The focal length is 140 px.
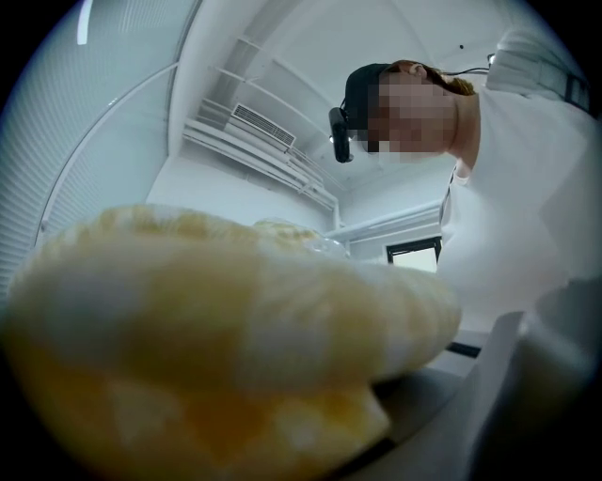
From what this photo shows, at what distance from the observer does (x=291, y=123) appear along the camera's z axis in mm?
1868

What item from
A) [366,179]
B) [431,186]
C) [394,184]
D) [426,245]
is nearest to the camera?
[431,186]

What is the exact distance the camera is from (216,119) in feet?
4.822

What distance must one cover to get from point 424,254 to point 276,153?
9.466ft

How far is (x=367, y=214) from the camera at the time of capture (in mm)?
2572

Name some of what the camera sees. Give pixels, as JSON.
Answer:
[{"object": "garment", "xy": [217, 328]}]

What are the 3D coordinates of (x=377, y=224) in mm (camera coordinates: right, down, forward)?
(1176, -270, 2096)

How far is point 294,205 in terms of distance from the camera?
8.943 feet

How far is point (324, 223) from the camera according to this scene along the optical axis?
325.5 cm

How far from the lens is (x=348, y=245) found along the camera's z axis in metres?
2.782

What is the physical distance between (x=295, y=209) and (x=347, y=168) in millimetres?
1381

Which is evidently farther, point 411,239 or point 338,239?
point 338,239

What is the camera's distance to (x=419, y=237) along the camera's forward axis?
6.626 feet

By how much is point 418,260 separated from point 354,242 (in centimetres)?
125.3

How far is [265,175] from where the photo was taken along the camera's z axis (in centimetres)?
239.5

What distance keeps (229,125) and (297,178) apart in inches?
49.37

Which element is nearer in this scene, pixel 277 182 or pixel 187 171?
pixel 187 171

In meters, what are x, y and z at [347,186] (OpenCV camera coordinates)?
(1.023, -1.260, 3.086)
